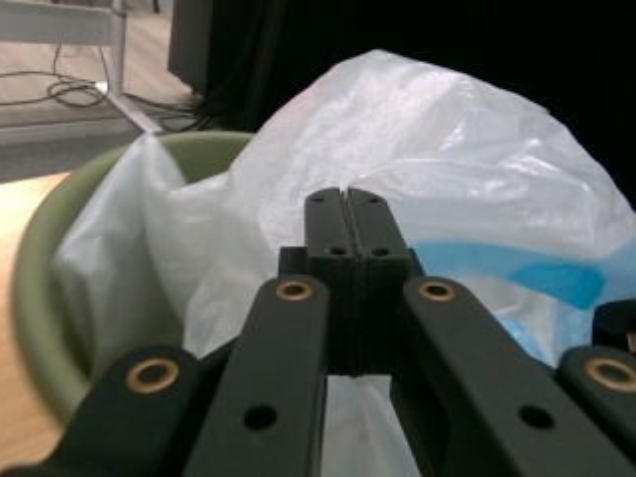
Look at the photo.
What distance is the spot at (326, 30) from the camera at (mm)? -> about 1485 mm
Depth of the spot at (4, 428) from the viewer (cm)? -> about 27 cm
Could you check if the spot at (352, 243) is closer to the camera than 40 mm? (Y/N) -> N
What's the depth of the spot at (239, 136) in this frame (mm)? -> about 253 mm
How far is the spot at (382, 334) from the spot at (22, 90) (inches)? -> about 86 in
